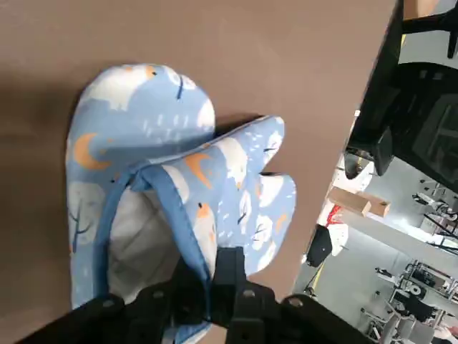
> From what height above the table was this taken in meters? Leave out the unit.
0.196
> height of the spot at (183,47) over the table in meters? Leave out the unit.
0.000
